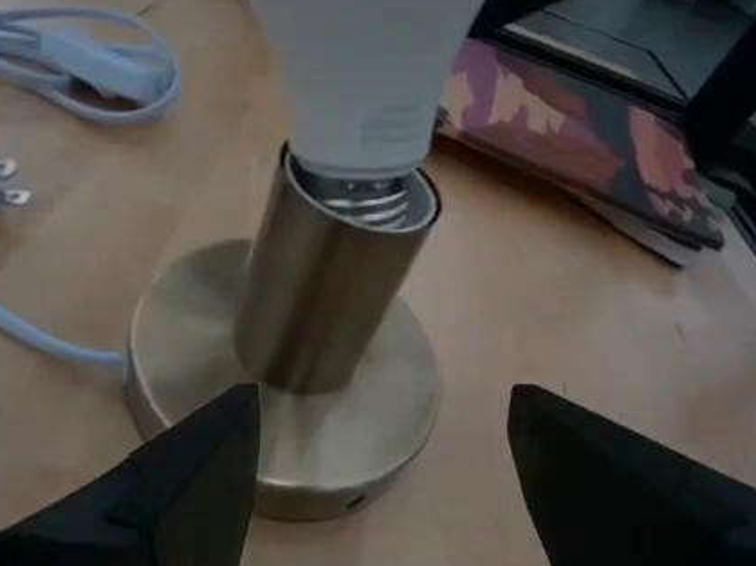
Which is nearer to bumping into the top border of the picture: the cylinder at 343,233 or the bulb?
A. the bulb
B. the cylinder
A

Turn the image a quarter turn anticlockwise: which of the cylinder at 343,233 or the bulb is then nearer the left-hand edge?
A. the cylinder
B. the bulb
B

